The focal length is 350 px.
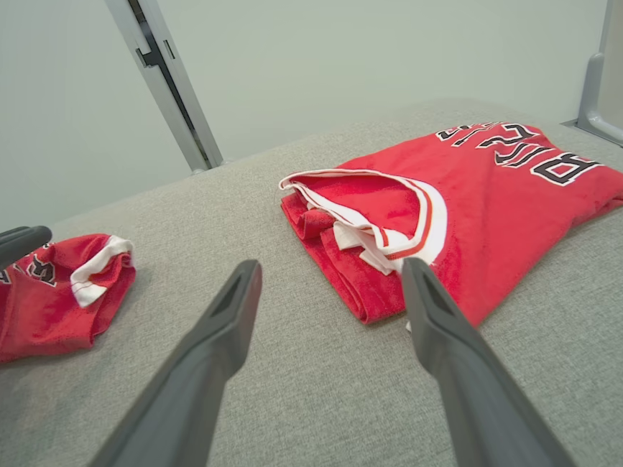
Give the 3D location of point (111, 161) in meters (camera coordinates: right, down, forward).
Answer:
(-0.440, -0.159, 0.790)

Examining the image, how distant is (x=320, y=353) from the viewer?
0.206 meters

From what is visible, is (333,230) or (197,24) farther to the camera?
(197,24)

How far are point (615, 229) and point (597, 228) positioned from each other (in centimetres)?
1.0

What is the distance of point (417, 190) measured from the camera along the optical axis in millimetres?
244

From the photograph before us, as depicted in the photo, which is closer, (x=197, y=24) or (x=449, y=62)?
(x=197, y=24)

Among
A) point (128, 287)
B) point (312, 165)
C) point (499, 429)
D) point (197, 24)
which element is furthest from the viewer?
point (197, 24)

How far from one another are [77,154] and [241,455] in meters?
0.805

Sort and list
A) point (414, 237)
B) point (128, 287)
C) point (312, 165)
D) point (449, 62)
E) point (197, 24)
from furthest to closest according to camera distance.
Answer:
point (449, 62), point (197, 24), point (312, 165), point (128, 287), point (414, 237)

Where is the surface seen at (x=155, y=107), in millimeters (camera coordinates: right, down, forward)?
(-327, -265, 755)

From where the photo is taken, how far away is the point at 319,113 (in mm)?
831

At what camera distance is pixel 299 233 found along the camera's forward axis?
0.912 feet

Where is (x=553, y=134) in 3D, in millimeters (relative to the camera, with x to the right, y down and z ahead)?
(238, -97, 341)

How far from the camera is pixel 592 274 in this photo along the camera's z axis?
0.205 m

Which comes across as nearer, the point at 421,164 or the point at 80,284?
the point at 80,284

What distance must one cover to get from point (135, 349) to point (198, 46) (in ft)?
2.172

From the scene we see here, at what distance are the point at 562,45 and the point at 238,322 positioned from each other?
1.111m

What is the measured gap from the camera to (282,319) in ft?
0.752

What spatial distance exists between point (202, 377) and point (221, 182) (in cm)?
37.1

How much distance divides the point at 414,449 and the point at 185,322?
0.163m

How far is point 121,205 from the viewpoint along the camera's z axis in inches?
17.44

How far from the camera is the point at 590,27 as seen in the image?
2.764ft

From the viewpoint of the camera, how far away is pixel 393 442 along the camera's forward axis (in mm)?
166
